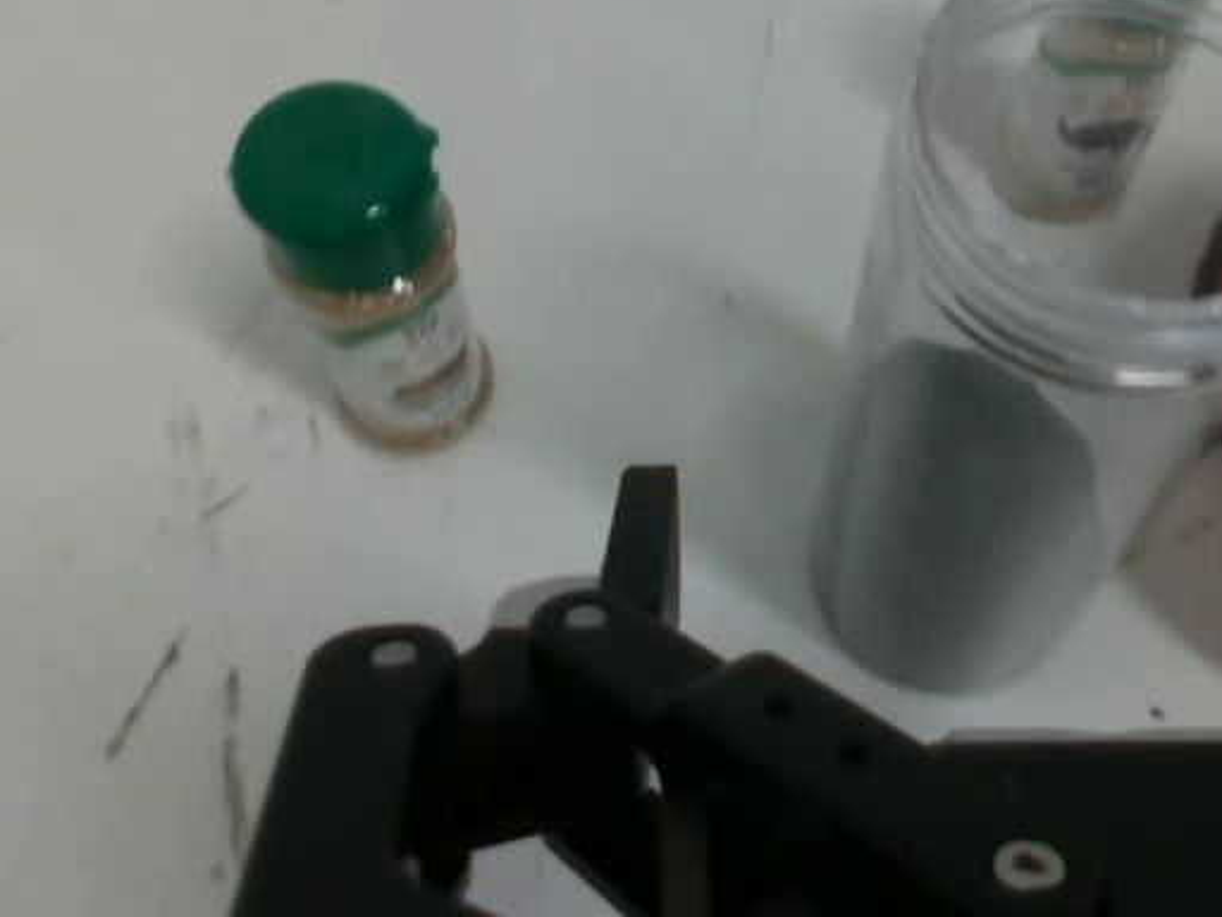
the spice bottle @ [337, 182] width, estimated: 35 millimetres
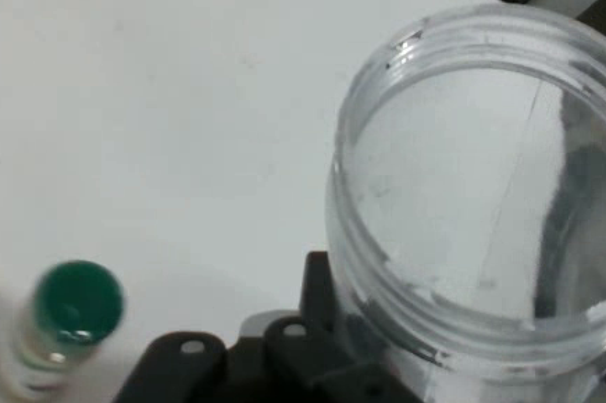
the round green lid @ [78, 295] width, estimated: 35 millimetres
